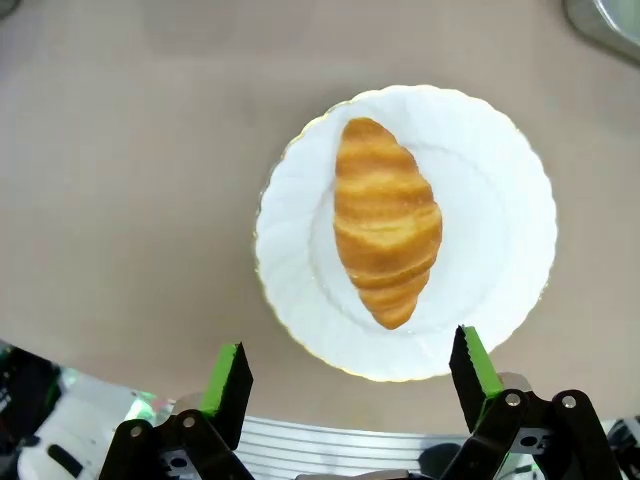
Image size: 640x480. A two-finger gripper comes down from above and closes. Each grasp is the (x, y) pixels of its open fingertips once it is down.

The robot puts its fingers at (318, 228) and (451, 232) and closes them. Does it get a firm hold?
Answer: Yes

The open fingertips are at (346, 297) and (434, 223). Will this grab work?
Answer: No

